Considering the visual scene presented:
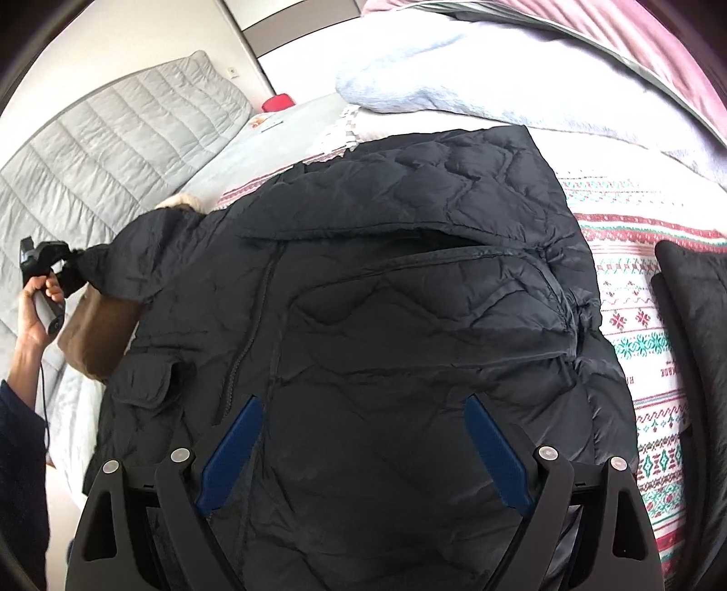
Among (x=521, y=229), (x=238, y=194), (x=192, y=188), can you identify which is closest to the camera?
(x=521, y=229)

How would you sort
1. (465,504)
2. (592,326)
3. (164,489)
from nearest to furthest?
(164,489) < (465,504) < (592,326)

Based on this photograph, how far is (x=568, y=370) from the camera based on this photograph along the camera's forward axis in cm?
13.7

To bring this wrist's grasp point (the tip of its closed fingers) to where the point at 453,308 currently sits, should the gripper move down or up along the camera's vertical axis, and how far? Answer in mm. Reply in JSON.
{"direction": "up", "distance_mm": 43}

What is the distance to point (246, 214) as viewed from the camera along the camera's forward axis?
34.7cm

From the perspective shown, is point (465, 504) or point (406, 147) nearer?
point (465, 504)

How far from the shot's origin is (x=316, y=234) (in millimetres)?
274

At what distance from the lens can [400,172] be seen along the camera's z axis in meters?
0.287

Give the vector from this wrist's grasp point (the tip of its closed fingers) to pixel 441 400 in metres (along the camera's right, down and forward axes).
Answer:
(0.044, 0.011, 0.026)

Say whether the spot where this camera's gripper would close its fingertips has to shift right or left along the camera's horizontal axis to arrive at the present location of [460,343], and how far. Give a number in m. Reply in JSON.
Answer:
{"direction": "right", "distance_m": 0.058}

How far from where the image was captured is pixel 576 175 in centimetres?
25.1

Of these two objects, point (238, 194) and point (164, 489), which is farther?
point (238, 194)

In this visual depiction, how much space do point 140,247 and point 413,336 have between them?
503 millimetres

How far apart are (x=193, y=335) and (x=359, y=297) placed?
0.669 feet

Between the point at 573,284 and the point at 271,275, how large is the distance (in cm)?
28.0

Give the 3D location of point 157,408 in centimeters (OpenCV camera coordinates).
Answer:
(-21.2, 9.1, 22.1)

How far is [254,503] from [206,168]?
1.093 m

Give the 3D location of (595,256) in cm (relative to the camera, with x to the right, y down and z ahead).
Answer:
(21.6, -5.8, 19.2)

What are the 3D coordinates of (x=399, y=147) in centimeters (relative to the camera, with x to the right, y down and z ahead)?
(5.0, -24.1, 34.4)

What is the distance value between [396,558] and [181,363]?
0.824ft

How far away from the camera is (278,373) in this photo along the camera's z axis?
0.676 feet

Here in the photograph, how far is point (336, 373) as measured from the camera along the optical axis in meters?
0.187

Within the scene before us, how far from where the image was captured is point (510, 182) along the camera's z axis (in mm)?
226

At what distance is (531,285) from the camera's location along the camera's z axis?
6.11 inches

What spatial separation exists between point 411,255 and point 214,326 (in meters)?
0.215

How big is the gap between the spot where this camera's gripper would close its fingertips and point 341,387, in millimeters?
54

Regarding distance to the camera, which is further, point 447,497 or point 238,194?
point 238,194
